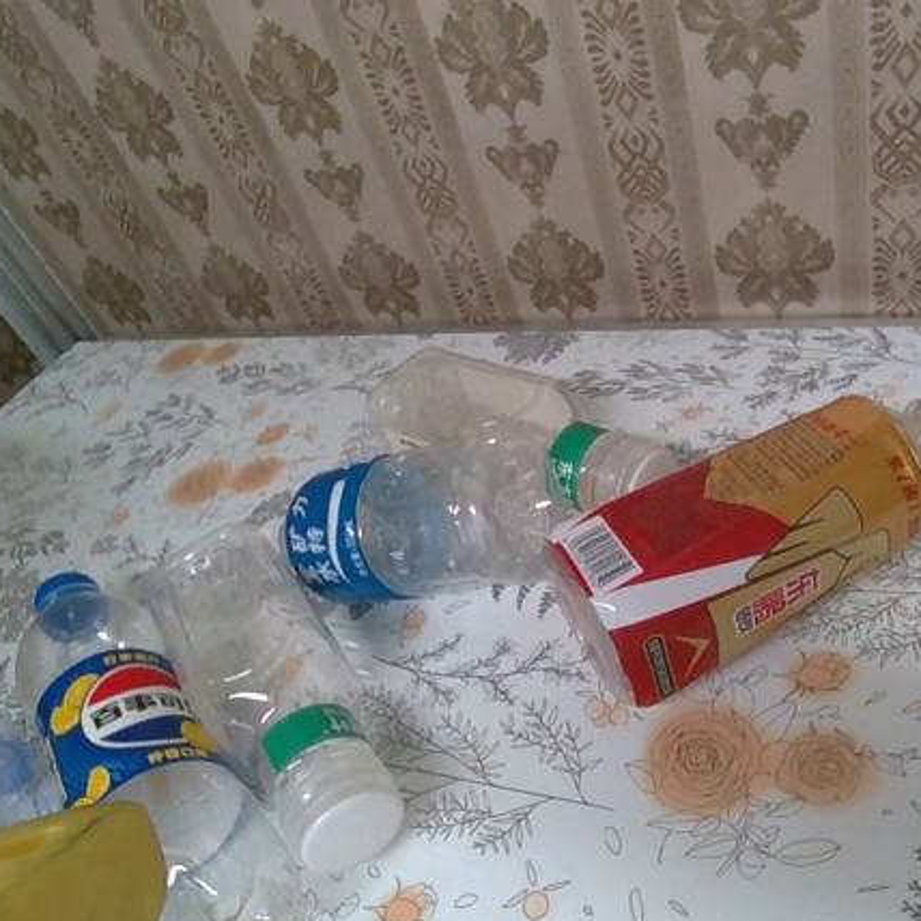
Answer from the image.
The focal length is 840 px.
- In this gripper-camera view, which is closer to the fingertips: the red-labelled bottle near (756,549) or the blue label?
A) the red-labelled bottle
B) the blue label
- A
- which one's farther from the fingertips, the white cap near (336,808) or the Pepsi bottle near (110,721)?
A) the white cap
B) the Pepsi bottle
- B
